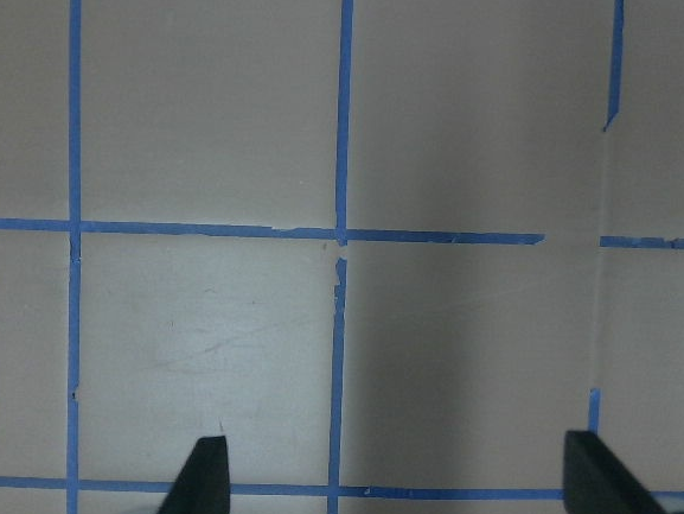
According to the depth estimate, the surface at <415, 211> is 19.6 inches from the camera.
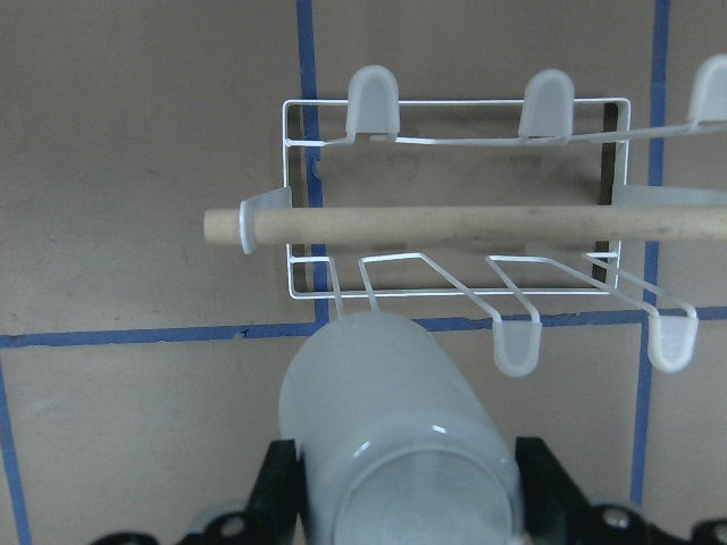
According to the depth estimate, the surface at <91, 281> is 14.5 inches from the camera.
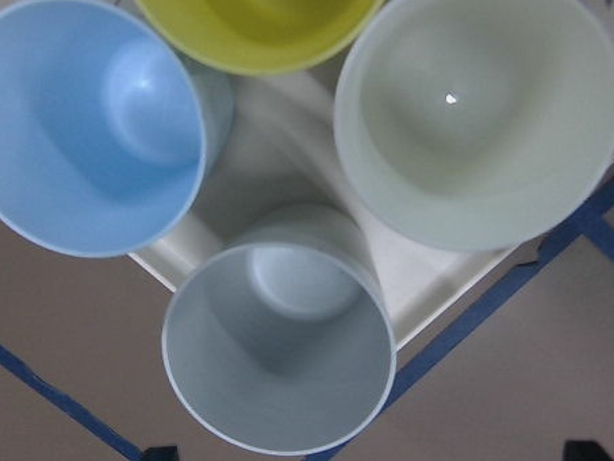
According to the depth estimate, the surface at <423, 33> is 8.9 inches from the camera.
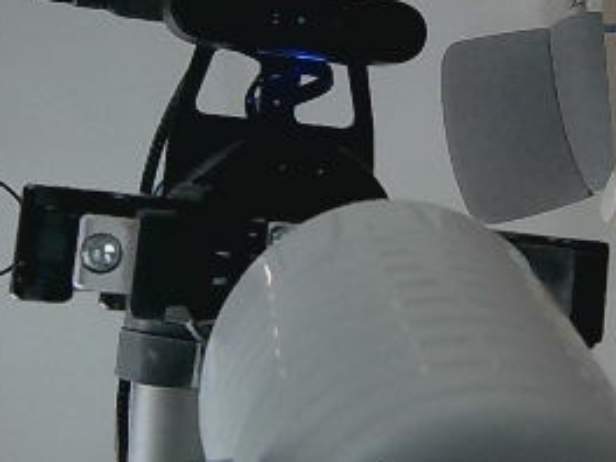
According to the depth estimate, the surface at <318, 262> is 7.1 inches from the camera.
